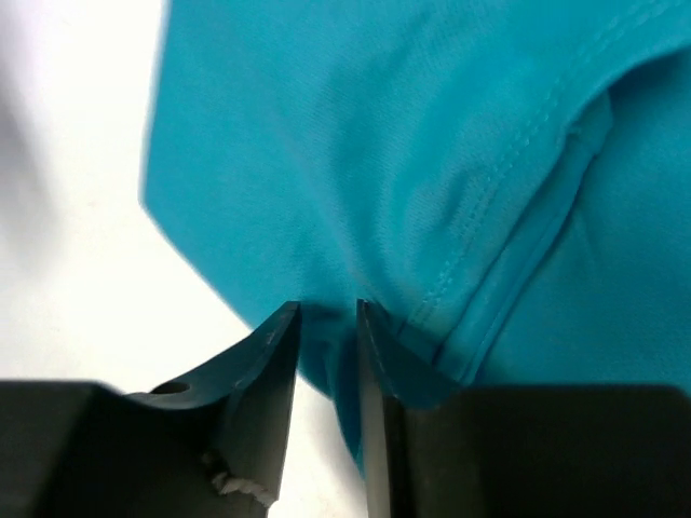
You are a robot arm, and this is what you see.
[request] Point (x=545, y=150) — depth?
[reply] 11.2 centimeters
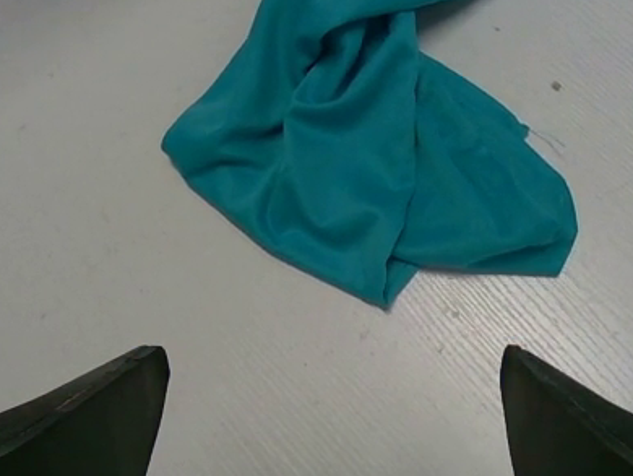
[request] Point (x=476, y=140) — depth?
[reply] 38.9 centimeters
